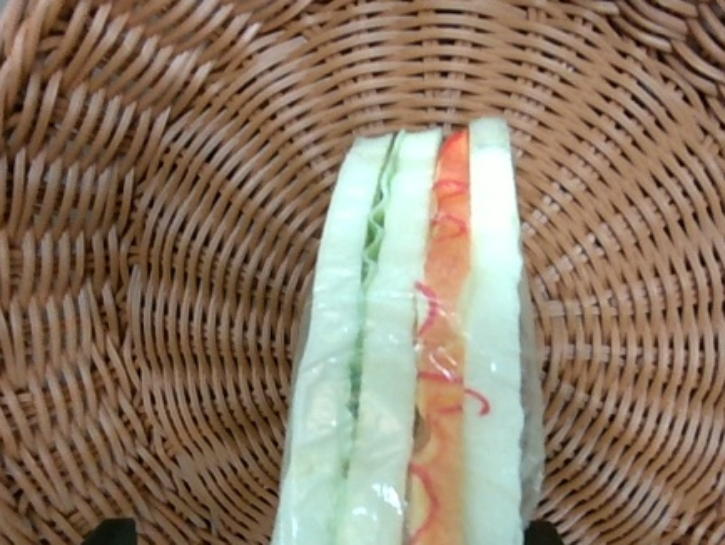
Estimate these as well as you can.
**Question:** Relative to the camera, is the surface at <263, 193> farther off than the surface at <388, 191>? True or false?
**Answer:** True

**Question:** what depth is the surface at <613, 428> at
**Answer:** 205 mm

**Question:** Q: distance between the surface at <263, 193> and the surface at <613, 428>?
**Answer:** 138 mm

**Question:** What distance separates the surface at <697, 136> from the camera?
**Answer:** 196 mm

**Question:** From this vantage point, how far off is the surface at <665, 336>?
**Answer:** 198 mm

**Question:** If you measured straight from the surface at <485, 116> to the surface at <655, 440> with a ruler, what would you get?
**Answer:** 117 mm

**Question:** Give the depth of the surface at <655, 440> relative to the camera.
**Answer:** 204 mm

